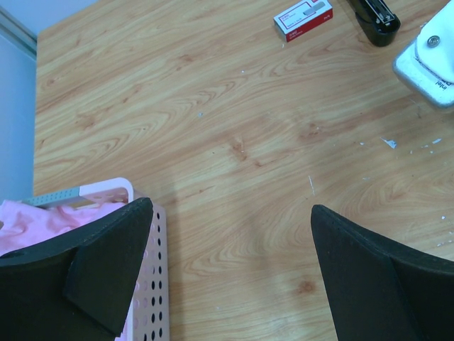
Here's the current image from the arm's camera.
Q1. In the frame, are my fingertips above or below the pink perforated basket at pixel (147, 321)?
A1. Above.

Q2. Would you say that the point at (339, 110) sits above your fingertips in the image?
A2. Yes.

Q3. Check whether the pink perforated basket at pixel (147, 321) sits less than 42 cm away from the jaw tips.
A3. Yes.

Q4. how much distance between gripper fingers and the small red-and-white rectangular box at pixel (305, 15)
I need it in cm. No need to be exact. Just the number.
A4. 32

